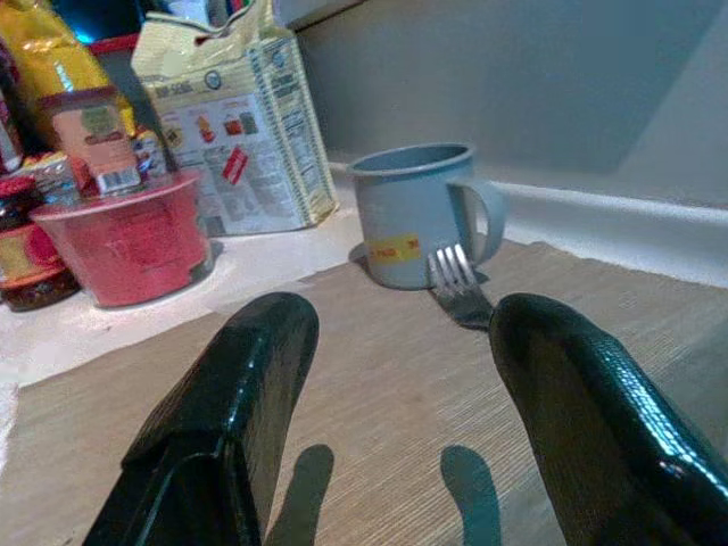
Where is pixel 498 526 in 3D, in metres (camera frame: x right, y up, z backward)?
(0.042, -0.082, -0.152)

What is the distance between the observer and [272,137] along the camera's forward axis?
1.366 feet

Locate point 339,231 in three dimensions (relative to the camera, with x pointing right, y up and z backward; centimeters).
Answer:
(-3.0, 4.1, -43.5)

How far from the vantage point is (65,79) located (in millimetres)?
410

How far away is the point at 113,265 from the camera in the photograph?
0.339 meters

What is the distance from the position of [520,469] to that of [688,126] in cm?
20.5

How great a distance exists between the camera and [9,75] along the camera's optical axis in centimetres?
40.9

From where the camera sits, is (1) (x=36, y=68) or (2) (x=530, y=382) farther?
(1) (x=36, y=68)

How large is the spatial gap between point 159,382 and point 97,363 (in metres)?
0.060

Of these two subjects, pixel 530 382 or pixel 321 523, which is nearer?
pixel 530 382

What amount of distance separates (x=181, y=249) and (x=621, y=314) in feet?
1.002

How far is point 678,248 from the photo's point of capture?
0.261m

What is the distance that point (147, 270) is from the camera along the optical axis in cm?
34.8

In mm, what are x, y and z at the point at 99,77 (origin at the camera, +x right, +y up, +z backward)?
(-255, 185, -430)

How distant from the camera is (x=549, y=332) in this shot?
0.080m

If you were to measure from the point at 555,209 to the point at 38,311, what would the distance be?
421 millimetres

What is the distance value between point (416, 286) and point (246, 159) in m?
0.229

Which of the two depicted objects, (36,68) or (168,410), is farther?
(36,68)

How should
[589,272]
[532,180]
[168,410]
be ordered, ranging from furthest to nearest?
1. [532,180]
2. [589,272]
3. [168,410]

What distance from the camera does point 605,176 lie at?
295mm

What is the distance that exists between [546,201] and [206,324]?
25.0 centimetres

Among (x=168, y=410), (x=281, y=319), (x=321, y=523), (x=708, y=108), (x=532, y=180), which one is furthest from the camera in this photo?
(x=532, y=180)

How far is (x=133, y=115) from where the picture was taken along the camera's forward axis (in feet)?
1.509
